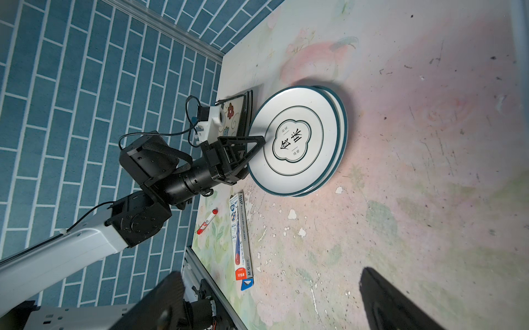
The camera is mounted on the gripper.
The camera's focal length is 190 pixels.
The separation between the fingertips and the round plate at (x=296, y=124) measures 275 millimeters.
